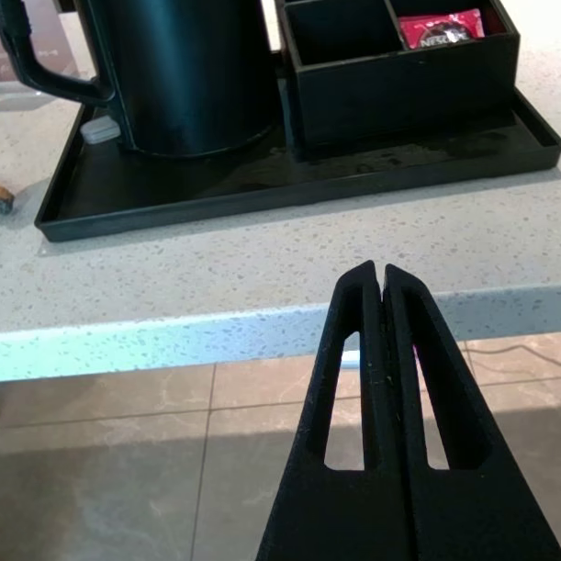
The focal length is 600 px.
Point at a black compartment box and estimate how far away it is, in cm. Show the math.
Pixel: (378, 86)
Edge pixels: (285, 64), (514, 29)
Size in the image = √((514 - 285)² + (64 - 29)²) = 232 px
Real size ≈ 17.1 cm
Depth = focal length · real size / size in the image = 600 · 17.1 / 232 = 44.2 cm
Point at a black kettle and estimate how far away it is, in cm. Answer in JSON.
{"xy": [183, 84], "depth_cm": 42.3}
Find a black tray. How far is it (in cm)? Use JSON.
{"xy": [117, 190], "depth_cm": 43.5}
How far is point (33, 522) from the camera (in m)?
1.215
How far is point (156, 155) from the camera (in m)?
0.461
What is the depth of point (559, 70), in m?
0.521
